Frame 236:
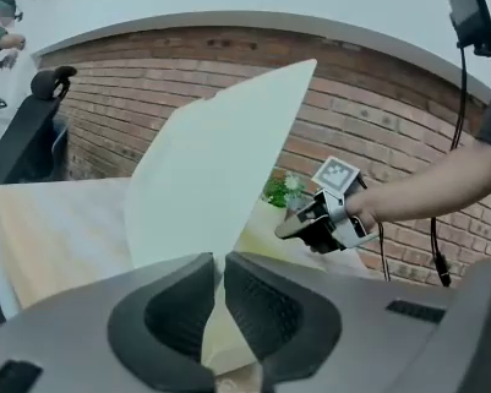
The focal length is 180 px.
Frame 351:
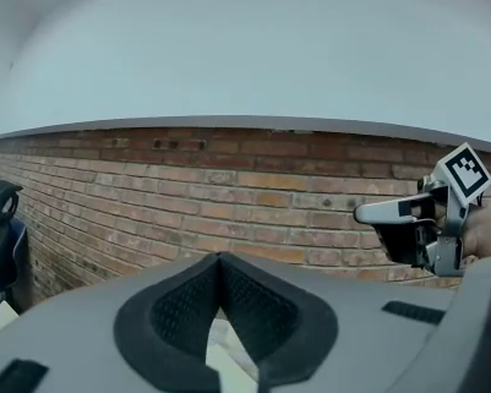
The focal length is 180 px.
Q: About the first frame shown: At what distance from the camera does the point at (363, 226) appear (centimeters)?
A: Roughly 30.9 centimetres
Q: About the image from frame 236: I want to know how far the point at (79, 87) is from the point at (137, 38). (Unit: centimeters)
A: Roughly 58.8 centimetres
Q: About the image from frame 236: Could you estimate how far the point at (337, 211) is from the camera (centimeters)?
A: Roughly 31.2 centimetres
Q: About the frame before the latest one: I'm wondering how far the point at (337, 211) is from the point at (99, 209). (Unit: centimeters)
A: Roughly 45.8 centimetres
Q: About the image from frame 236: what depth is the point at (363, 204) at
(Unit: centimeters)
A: Roughly 31.3 centimetres
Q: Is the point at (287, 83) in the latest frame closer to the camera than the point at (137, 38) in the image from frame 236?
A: Yes
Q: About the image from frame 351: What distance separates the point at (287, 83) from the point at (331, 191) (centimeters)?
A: Roughly 37.5 centimetres
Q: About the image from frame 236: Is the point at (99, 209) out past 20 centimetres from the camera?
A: Yes
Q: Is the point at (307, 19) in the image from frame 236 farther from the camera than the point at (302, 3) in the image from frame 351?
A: No
